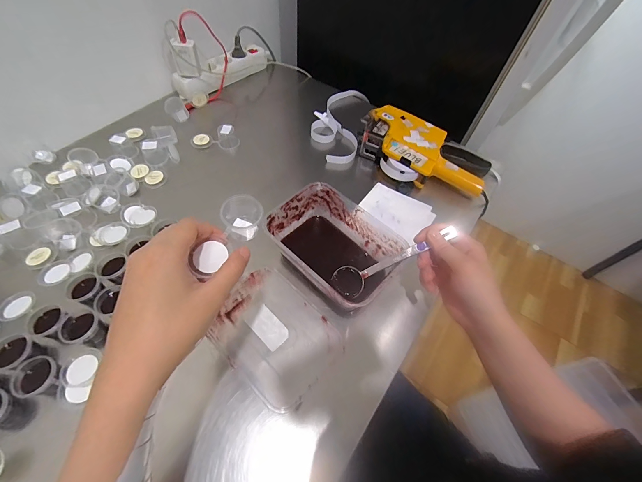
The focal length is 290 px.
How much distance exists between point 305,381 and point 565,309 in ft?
4.278

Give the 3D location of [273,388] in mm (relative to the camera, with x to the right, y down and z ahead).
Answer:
(-54, 171, 335)

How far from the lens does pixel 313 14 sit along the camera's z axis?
2.199 ft

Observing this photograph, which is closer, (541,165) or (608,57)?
(608,57)

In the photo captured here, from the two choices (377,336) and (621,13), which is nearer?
(377,336)

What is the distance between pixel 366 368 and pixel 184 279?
244 millimetres

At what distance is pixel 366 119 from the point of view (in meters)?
0.540

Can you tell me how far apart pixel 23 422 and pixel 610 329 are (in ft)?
5.615

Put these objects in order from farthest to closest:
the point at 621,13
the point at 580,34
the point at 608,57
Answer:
the point at 608,57 → the point at 621,13 → the point at 580,34

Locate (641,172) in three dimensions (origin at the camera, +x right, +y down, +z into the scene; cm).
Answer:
(95.9, -20.3, 86.8)

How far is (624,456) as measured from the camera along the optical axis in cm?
30.2

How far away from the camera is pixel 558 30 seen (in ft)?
1.507

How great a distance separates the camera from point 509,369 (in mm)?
316

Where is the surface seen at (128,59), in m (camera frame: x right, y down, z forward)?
(-0.442, -0.416, 0.665)

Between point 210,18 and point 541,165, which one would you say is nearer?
point 210,18

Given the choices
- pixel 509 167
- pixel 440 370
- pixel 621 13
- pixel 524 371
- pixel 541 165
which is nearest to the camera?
pixel 524 371

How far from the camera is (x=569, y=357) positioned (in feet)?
3.541

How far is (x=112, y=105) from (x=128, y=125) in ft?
0.635

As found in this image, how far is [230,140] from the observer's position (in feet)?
1.789

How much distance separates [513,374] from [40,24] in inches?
38.64

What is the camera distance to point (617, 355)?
111.8 cm

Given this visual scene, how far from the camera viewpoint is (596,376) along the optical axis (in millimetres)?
732

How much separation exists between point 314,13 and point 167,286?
73.1cm
